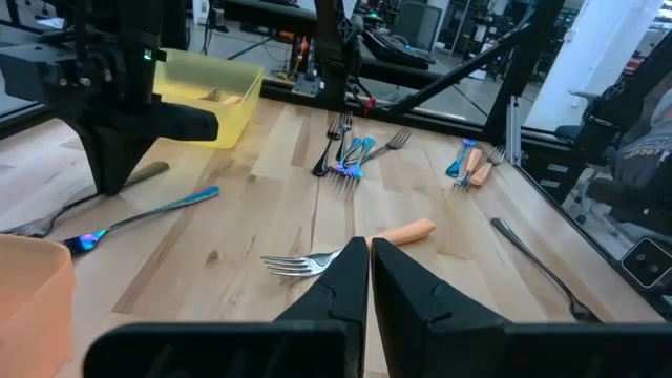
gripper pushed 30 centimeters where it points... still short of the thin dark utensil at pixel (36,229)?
no

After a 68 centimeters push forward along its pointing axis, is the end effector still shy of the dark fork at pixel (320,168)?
no

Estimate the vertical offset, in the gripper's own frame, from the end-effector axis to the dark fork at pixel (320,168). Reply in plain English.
In the gripper frame, the vertical correction needed to align with the dark fork at pixel (320,168) is 7.5 centimeters down.

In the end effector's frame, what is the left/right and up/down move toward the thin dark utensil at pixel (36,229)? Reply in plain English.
Shift 26.4 centimeters to the left and 7.0 centimeters down.

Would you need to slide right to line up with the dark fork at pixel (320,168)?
no

